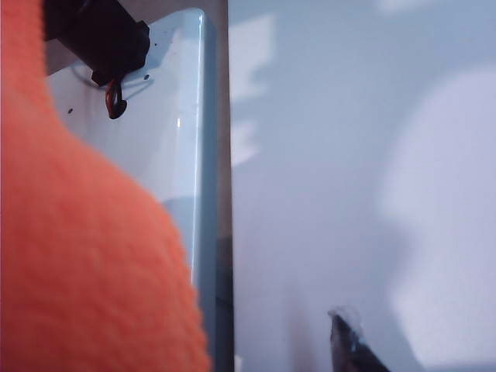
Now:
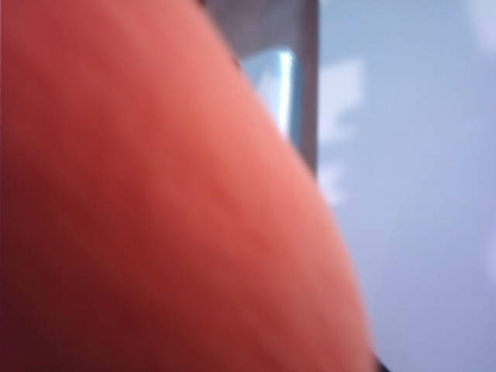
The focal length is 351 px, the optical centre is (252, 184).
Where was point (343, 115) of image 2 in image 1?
[252, 71]
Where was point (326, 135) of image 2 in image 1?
[237, 92]
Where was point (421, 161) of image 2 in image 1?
[324, 109]
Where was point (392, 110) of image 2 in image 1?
[297, 62]
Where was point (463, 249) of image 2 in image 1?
[361, 186]
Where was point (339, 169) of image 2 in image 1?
[251, 124]
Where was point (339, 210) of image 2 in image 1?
[253, 164]
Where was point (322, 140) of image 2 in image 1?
[234, 98]
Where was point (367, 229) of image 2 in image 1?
[279, 178]
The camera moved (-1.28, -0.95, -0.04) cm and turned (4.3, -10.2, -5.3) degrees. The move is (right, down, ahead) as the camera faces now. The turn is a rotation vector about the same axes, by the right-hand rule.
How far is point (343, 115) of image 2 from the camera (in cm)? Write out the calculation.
Same point in image 1: (252, 71)
Lens distortion: small
Without the rotation = (252, 71) rotated by (-4.3, 10.2, 5.3) degrees = (324, 101)
Parallax in x = 324 - 343 = -19 px
Pixels from centre = 324 - 252 = 72 px
Depth = (focal length · move right - pixels from centre · move ahead) / parallax = (351 · (-1.28) - 72 · (-0.04)) / (-19) = (-449.28 - (-2.88)) / (-19) = -446.4 / (-19) = 23.5 cm
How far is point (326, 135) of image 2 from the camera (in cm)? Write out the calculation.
Same point in image 1: (237, 92)
Lens distortion: small
Without the rotation = (237, 92) rotated by (-4.3, 10.2, 5.3) degrees = (307, 121)
Parallax in x = 307 - 326 = -19 px
Pixels from centre = 307 - 252 = 55 px
Depth = (focal length · move right - pixels from centre · move ahead) / parallax = (351 · (-1.28) - 55 · (-0.04)) / (-19) = (-449.28 - (-2.2)) / (-19) = -447.08 / (-19) = 23.5 cm
